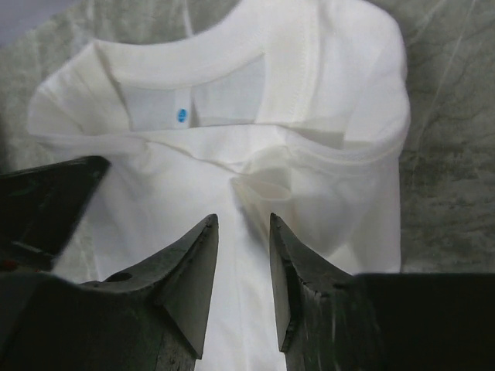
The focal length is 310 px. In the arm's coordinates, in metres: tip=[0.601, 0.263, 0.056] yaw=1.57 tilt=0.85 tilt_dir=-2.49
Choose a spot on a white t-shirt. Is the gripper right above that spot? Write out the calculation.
White t-shirt: pixel (274, 111)
Where the gripper would land: (265, 210)
Error right in the picture ≈ 0.001 m
Error up in the picture ≈ 0.052 m
Picture right, in the arm's axes = (cos(yaw), sin(yaw)) = (cos(1.57), sin(1.57)) = (0.001, 1.000)
Picture up, in the arm's axes = (-sin(yaw), cos(yaw)) = (-1.000, 0.001)
Move = error right × picture right + error up × picture up = 0.001 × (0.001, 1.000) + 0.052 × (-1.000, 0.001) = (-0.052, 0.001) m
Target = tip + move = (0.601, 0.263) + (-0.052, 0.001) = (0.549, 0.264) m
Length of the move = √((-0.052)² + 0.001²) = 0.052 m
Lined up (within 0.02 m)? 0.052 ≥ 0.02, so no
